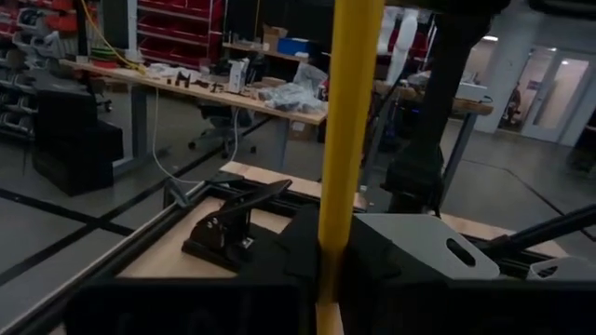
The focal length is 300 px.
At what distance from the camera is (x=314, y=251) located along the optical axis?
71mm

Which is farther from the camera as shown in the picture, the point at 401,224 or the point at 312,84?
the point at 312,84

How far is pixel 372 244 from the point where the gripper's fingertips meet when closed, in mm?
36

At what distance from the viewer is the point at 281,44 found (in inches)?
156.57

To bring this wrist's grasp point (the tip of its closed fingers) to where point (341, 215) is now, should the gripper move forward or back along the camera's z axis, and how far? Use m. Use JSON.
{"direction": "back", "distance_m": 0.037}

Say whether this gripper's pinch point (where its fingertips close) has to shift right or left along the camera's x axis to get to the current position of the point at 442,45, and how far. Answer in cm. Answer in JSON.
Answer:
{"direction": "right", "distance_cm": 19.1}

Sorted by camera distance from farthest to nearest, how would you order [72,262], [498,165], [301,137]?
[498,165] > [301,137] > [72,262]

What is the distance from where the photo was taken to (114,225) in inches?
69.30

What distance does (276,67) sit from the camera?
4.012 meters

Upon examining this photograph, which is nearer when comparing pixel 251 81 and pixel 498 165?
pixel 251 81

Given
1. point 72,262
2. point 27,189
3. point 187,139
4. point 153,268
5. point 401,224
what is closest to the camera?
point 153,268

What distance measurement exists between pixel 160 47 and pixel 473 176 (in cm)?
478.1

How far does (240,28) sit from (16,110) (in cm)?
304.7

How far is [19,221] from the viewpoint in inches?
65.07

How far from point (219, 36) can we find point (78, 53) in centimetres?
273.0

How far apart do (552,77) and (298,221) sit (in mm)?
6077

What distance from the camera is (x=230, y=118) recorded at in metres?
2.999

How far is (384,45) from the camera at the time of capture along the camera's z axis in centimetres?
209.5

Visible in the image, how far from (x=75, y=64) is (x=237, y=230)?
2.128 meters

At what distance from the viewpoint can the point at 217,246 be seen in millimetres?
417

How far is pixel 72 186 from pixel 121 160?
416 millimetres

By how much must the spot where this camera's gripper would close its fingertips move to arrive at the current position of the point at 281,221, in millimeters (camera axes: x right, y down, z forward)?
(-43, 72, 431)

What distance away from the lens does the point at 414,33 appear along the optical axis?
1.917 meters

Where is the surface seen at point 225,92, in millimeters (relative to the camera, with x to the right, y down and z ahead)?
(-481, -504, 1954)

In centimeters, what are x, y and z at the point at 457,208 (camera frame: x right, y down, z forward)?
(138.3, 34.0, 263.2)

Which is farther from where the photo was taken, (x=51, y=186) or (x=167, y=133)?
(x=167, y=133)

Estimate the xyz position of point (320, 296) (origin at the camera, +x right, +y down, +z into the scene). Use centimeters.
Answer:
(0.6, 3.5, 8.3)
